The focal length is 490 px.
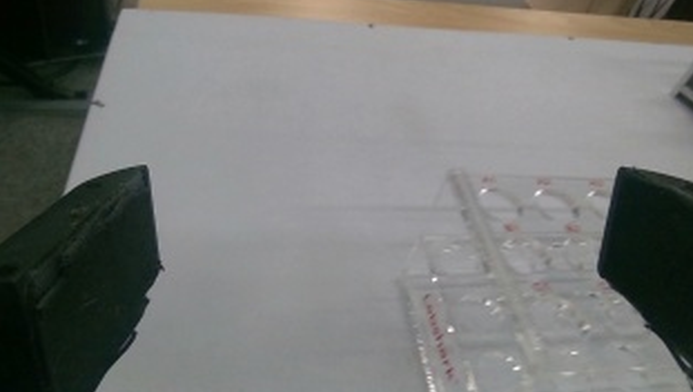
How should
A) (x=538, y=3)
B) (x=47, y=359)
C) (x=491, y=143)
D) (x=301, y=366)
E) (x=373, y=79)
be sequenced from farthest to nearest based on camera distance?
(x=538, y=3) → (x=373, y=79) → (x=491, y=143) → (x=301, y=366) → (x=47, y=359)

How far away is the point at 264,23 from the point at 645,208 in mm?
351

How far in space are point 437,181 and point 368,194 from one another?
1.83 inches

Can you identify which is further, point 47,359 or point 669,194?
point 669,194

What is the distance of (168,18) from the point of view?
365mm

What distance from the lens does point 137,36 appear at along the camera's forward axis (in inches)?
13.40

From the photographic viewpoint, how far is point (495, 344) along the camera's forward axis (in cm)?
21.9

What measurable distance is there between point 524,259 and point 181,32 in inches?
11.85

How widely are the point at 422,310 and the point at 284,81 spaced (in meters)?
0.188

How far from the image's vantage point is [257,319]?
209mm

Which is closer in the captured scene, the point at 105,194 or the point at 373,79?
the point at 105,194

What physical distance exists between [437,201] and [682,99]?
0.923ft

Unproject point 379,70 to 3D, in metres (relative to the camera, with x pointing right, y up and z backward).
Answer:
(0.025, 0.096, -0.365)

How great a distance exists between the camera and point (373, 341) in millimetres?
212

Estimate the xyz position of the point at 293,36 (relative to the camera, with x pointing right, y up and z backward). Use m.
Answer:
(-0.043, 0.126, -0.377)

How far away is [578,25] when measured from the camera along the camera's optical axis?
54.5cm

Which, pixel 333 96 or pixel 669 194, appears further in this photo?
pixel 333 96

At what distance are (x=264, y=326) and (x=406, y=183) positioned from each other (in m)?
0.122

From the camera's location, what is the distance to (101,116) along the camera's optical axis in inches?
10.94

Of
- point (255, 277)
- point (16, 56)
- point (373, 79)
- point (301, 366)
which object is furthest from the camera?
point (16, 56)

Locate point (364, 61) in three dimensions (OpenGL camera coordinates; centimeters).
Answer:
(1.3, 10.4, -37.1)

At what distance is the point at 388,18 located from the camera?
0.476 metres

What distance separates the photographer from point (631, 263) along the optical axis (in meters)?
0.090
